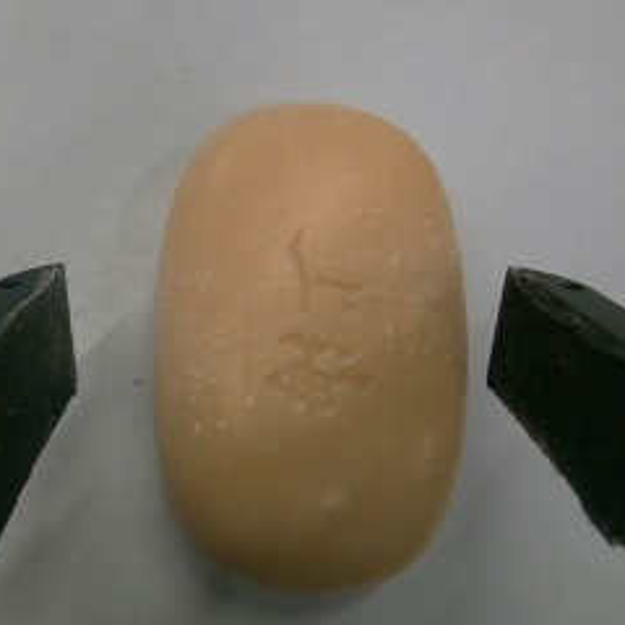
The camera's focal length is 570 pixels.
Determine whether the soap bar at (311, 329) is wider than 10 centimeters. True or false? false
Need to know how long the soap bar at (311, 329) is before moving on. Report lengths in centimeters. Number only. 9.1
